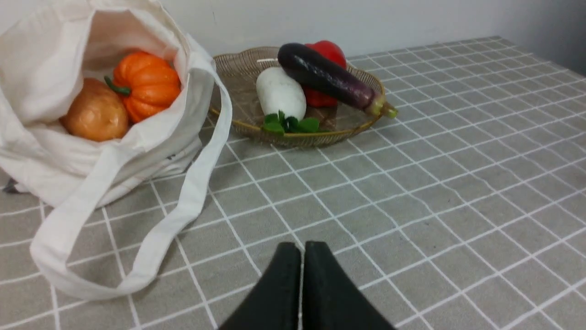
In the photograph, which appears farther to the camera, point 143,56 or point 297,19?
point 297,19

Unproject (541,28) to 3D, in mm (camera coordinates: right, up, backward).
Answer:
(551, 317, -926)

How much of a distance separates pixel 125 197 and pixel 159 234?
0.074m

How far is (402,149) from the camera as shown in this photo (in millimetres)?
508

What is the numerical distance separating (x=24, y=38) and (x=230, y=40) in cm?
26.2

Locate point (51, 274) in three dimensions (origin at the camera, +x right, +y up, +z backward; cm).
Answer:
(-15.4, -6.6, -26.2)

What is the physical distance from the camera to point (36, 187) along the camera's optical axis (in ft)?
1.177

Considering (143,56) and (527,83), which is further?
(527,83)

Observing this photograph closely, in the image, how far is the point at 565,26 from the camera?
37.89 inches

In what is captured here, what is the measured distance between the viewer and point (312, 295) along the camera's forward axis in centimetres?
9.5

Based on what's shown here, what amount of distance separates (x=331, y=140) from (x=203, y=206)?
0.581 feet

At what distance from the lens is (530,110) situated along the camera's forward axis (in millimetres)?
637

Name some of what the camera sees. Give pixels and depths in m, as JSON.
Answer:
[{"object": "orange ribbed pumpkin", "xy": [146, 85], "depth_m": 0.441}, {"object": "woven plate", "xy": [234, 73], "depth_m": 0.589}, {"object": "white radish", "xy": [280, 91], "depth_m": 0.488}, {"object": "purple eggplant", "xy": [325, 75], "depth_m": 0.495}, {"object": "white cloth bag", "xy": [41, 151], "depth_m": 0.344}]

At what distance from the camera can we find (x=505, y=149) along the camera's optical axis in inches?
21.09

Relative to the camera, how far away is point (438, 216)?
0.415 metres

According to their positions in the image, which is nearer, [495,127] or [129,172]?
[129,172]

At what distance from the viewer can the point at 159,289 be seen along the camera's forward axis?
1.040ft

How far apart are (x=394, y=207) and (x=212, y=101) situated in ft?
0.832
